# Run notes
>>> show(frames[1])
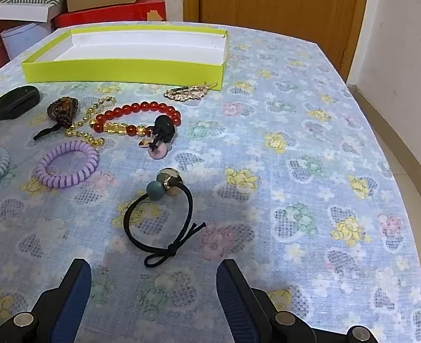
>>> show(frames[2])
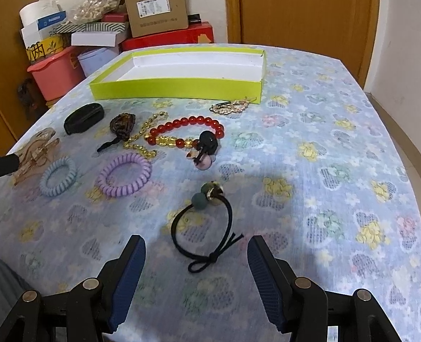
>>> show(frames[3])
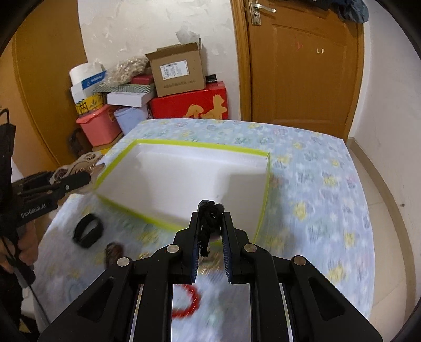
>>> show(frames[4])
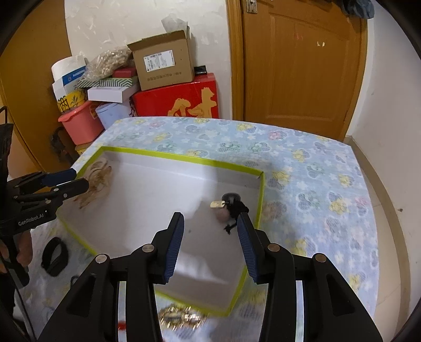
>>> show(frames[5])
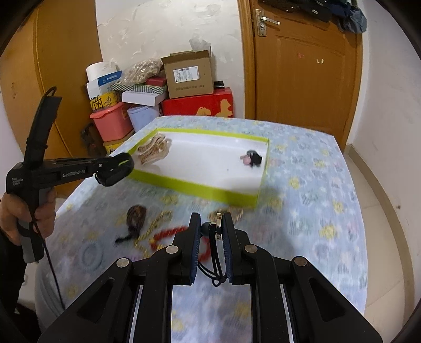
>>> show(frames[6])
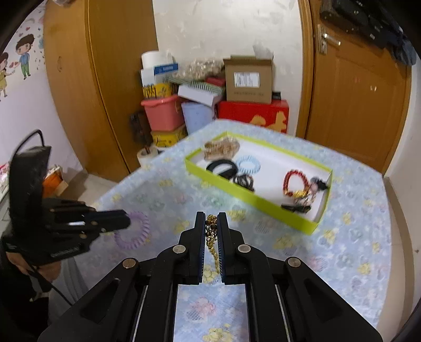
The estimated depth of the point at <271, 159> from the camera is 13.9 inches.
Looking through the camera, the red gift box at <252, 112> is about 31.7 inches away.
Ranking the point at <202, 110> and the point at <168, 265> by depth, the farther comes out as the point at <202, 110>.
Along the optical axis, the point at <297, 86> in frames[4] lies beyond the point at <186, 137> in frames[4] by 16.2 inches.
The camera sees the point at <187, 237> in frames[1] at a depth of 6.7 inches.
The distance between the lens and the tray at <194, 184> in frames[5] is 9.4 inches.
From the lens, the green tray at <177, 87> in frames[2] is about 11.5 inches away.
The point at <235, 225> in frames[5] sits 8.3 inches from the camera.
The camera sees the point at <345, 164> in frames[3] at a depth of 9.4 inches.
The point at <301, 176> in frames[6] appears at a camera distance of 11.7 inches.
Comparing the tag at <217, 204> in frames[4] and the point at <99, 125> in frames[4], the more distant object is the point at <99, 125> in frames[4].
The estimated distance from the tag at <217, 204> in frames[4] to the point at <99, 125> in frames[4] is 33.6 inches.
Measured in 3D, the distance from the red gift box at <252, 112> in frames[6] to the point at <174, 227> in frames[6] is 29.9 inches.
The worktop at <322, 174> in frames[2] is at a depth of 7.6 inches.
